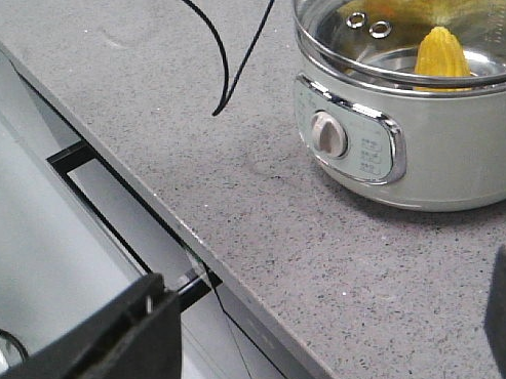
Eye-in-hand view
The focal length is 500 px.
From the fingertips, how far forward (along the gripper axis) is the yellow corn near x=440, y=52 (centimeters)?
37.0 centimeters

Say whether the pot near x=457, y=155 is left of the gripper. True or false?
False

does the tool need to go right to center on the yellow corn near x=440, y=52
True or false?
True

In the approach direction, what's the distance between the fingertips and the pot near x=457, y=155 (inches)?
9.9 inches

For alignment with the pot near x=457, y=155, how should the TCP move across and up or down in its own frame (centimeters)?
Right by 9.5 centimeters and down by 4.9 centimeters

